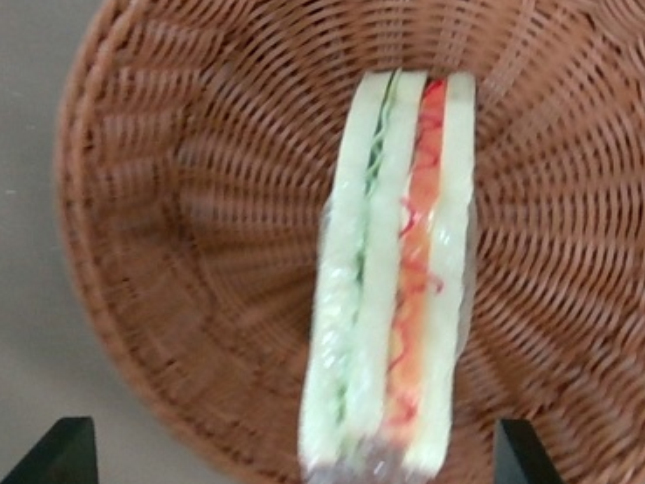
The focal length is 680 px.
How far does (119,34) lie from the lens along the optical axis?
0.263 meters

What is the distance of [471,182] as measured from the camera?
0.799 feet

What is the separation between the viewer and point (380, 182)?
0.802 feet

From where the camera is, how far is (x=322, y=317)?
23.8 centimetres

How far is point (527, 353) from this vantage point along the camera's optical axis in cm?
32.1

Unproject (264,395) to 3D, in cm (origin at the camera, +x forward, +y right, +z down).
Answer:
(34.4, -2.8, 7.7)

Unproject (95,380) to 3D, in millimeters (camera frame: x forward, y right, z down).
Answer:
(394, -128, 78)

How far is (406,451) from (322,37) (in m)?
0.172

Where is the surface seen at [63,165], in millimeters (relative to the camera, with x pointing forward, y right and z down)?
(286, -108, -32)

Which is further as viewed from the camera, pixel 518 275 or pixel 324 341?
pixel 518 275

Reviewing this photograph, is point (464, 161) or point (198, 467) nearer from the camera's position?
point (464, 161)

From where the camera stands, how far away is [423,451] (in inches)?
8.71

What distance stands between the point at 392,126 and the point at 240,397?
6.39 inches

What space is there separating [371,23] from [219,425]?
0.654ft

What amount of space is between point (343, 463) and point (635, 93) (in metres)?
0.189

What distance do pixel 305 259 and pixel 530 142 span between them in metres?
0.116

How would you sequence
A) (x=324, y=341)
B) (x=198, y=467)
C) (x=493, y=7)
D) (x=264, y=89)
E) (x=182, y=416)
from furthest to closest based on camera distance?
(x=198, y=467)
(x=182, y=416)
(x=264, y=89)
(x=493, y=7)
(x=324, y=341)

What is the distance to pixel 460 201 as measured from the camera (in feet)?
0.783

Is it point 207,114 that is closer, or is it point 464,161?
point 464,161

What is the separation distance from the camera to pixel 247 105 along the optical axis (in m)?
0.308

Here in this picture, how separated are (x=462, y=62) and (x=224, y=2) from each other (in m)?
0.102

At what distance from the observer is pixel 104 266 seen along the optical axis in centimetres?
30.8

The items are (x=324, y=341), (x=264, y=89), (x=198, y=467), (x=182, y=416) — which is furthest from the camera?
(x=198, y=467)
